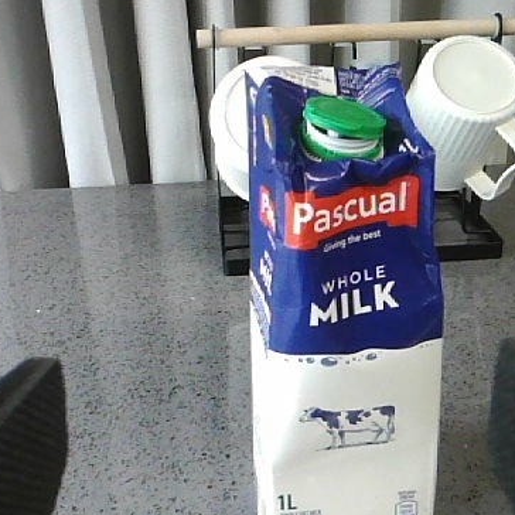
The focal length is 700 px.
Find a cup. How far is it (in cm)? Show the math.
Pixel: (467, 92)
Opposite edges: (449, 38), (500, 194)
Apparent span = sqrt((500 - 449)^2 + (194 - 38)^2) = 164 px
Actual span ≈ 12.0 cm
Distance from the camera = focal length * actual span / apparent span = 700 * 12.0 / 164 = 51.2 cm
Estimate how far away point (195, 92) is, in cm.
69.4
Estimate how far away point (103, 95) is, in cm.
68.2
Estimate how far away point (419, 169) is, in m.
0.244
